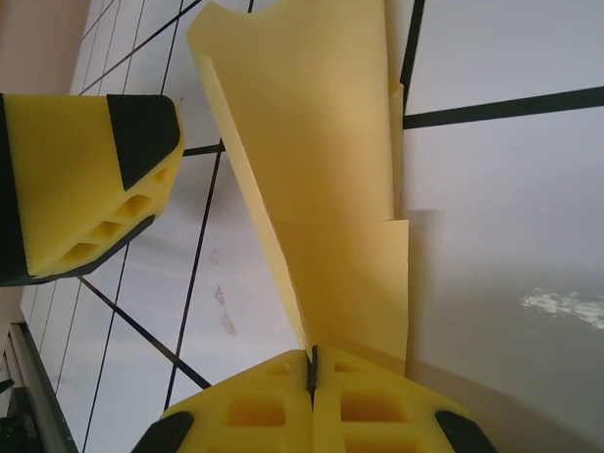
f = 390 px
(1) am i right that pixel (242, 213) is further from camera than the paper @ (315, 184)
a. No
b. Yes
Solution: b
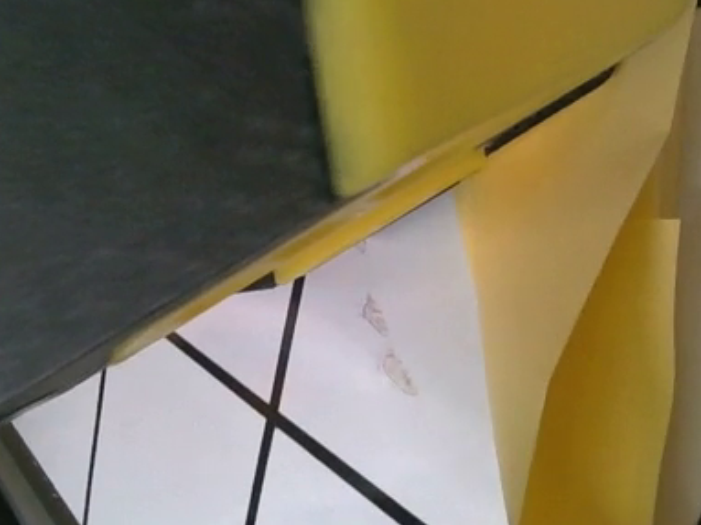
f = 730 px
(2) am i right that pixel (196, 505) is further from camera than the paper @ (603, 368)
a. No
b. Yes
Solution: b
